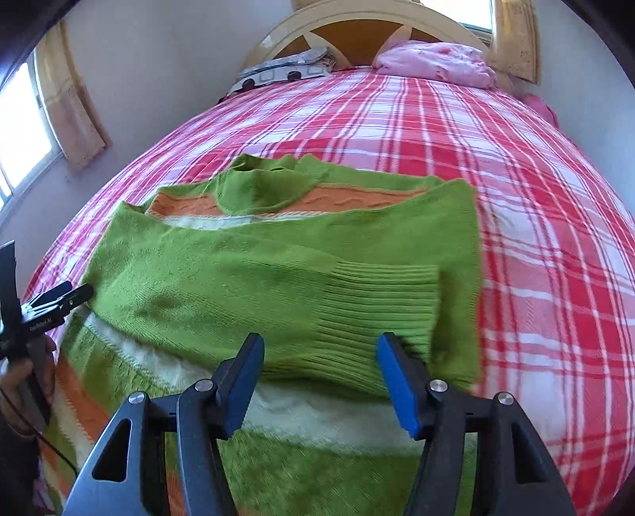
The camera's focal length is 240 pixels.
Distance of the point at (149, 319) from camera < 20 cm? Yes.
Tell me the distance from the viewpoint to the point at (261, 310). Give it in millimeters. 138 mm.
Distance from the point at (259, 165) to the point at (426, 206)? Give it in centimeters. 20.6 cm.
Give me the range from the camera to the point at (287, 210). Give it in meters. 0.216 m.
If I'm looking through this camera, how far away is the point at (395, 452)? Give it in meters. 0.086 m.
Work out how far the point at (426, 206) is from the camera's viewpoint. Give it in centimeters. 16.9 cm.
